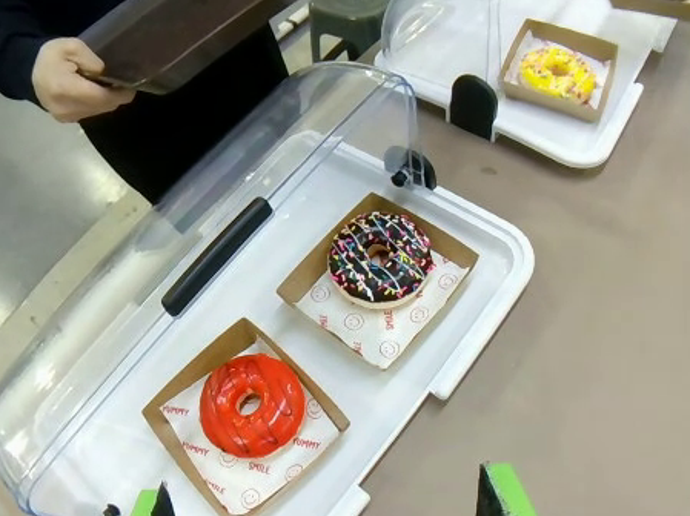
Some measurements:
Prompt: Which way does the sprinkled chocolate donut near (380, 260) slide in the picture if it's pulled toward the yellow donut near (553, 71), left or right?
Response: right

Prompt: In standard pixel coordinates, does the sprinkled chocolate donut near (380, 260) have a larger x-coordinate than the yellow donut near (553, 71)?
Response: no

